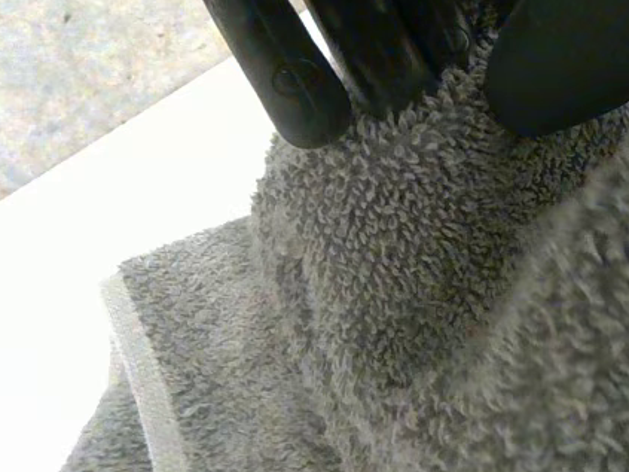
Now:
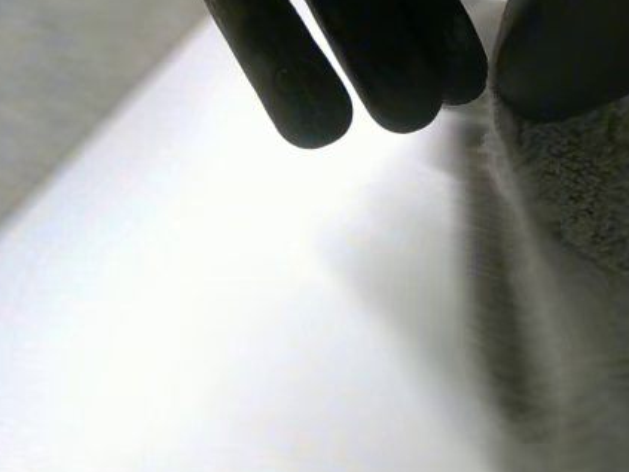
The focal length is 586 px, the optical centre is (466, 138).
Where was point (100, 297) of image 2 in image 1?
[11, 348]
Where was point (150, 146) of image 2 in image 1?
[145, 169]
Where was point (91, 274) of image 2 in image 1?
[15, 314]
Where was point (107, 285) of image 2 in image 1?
[26, 333]
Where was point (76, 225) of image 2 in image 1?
[28, 246]
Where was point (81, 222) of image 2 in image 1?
[34, 244]
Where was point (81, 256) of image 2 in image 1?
[14, 287]
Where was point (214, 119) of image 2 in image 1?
[226, 150]
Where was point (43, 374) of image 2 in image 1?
out of view
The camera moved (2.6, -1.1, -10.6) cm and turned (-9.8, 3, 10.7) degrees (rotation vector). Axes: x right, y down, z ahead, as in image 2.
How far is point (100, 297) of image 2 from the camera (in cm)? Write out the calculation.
In image 1: (11, 348)
Lens distortion: too large to triangulate
Depth by eye ~ 42.5 cm
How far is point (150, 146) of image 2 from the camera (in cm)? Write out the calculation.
In image 1: (145, 169)
Lens distortion: small
With the camera's turn undone = (145, 169) rotated by (9.8, -3, -10.7) degrees = (107, 132)
Shift in x = 107 - 150 = -43 px
Pixels from centre = 107 - 466 = -359 px
Depth = (focal length * move right - pixels from centre * move ahead) / shift = (586 * 2.6 - (-359) * (-10.6)) / (-43) = (1523.6 - 3805.4) / (-43) = -2281.8 / (-43) = 53.1 cm
